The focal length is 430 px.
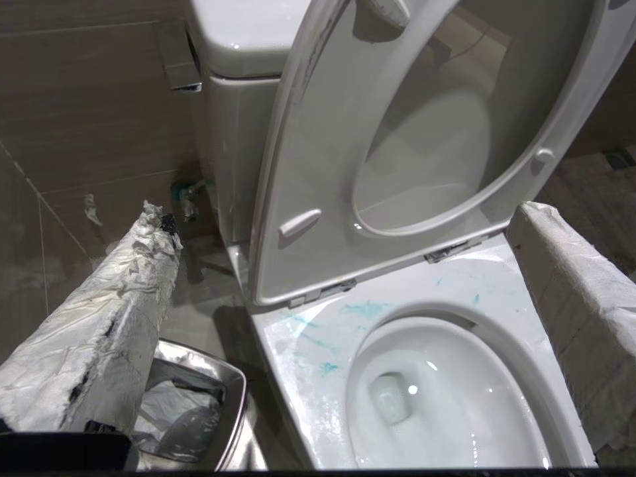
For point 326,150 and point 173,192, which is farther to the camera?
point 173,192

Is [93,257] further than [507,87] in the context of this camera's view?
Yes

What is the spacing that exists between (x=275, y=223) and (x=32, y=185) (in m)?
0.561

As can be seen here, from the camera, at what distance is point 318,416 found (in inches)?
20.33

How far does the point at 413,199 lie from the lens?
518 millimetres

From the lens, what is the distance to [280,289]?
0.532 meters

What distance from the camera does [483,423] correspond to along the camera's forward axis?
0.665 metres

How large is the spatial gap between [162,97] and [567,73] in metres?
0.552

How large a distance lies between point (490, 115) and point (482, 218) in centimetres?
20.1

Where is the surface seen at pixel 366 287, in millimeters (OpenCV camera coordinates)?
(68, 70, 602)

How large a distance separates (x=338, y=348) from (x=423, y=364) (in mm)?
230

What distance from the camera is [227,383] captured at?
639 mm

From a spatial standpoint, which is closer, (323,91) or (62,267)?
(323,91)

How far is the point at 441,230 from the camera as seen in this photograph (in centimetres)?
59.5

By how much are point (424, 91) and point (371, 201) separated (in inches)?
5.35

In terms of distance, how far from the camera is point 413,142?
446 millimetres

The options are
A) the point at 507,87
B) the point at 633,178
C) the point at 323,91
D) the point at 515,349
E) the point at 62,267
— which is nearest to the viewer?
the point at 323,91

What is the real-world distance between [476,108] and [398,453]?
1.671 feet

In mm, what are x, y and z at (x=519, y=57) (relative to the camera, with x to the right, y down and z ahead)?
(188, -169, 405)

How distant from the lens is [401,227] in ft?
1.772

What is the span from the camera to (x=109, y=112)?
0.668 m

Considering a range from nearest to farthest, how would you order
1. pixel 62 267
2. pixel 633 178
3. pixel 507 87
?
pixel 507 87, pixel 62 267, pixel 633 178

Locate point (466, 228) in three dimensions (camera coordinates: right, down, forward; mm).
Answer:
(217, -13, 632)
